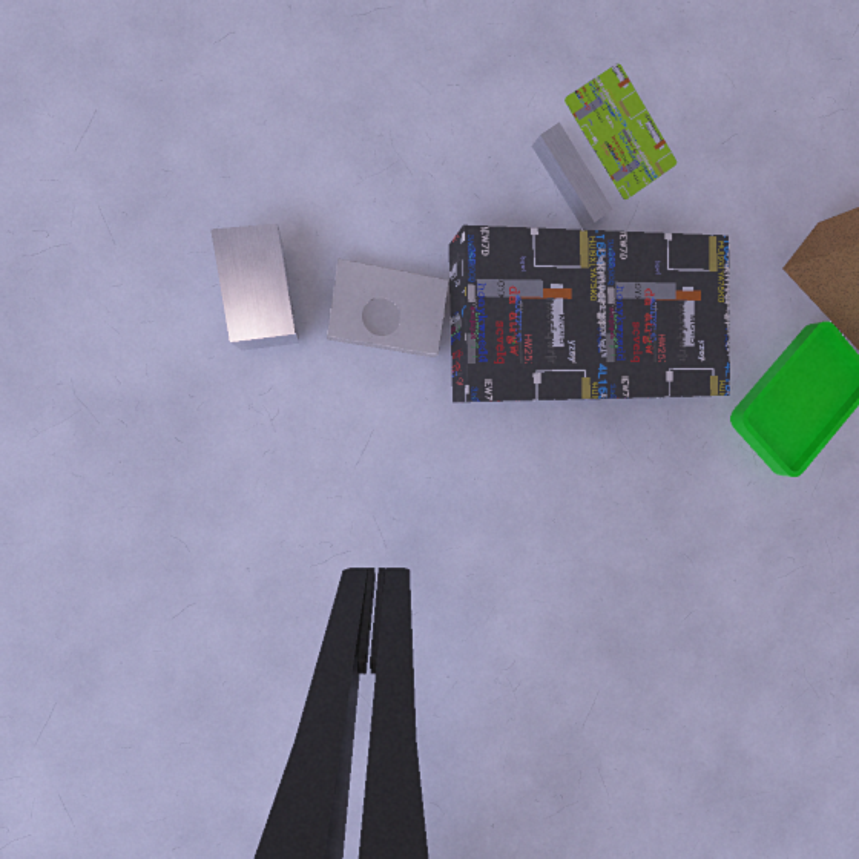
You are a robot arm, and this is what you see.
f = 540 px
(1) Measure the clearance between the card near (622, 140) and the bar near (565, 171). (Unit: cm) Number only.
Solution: 2.3
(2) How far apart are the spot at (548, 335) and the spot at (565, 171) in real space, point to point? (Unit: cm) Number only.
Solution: 12.4
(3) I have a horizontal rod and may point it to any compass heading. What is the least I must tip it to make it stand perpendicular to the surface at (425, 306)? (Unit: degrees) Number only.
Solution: 90
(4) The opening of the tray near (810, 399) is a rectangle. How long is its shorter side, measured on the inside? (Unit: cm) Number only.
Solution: 6.3
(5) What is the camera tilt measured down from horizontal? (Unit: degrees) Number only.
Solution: 79
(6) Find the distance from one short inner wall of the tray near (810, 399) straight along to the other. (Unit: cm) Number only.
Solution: 10.4
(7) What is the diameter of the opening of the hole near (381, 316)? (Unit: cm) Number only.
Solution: 2.6
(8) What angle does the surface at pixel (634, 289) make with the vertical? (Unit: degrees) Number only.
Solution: 90
